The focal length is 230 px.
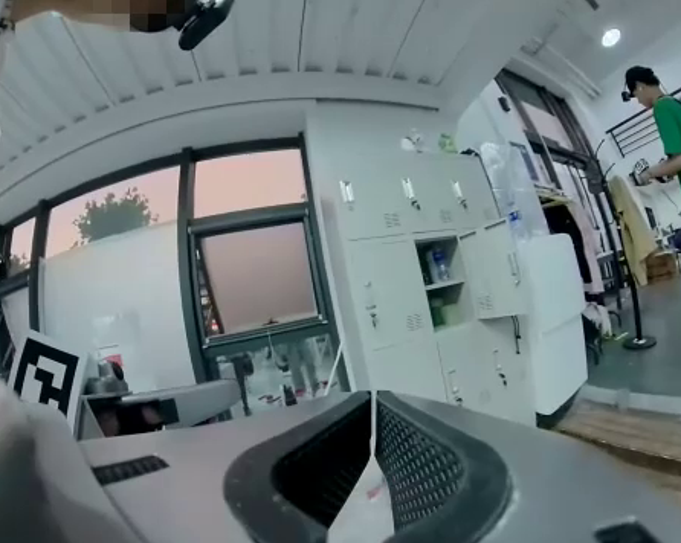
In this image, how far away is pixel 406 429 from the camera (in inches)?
3.06

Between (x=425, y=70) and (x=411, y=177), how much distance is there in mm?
1408

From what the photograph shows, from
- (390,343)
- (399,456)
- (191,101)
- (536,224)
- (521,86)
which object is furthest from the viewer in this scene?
(521,86)

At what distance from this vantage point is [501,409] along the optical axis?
0.873 meters

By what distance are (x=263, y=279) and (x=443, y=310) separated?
1.173 metres

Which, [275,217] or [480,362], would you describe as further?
[275,217]

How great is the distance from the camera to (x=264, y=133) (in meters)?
1.681

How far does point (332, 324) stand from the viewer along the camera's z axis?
60.32 inches

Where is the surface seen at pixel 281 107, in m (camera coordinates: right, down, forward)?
(-0.455, -1.189, 1.490)

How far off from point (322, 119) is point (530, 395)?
2.233m

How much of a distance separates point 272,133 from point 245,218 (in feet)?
2.495

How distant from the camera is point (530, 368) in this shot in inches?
36.92

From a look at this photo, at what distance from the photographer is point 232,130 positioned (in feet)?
5.135

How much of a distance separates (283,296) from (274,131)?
1290 millimetres

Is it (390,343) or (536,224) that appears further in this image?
(536,224)

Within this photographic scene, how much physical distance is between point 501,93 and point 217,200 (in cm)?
338.2

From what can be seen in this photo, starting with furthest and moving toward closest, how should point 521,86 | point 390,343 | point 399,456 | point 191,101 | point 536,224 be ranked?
point 521,86 → point 191,101 → point 536,224 → point 390,343 → point 399,456

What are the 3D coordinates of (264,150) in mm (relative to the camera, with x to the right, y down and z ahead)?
(-627, -975, 1742)

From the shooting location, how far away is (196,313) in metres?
1.398

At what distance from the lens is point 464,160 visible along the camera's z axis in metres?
1.112

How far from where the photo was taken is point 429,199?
1020 mm

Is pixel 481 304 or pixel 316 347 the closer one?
pixel 481 304

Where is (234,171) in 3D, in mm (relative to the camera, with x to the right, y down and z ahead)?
(-841, -777, 1690)
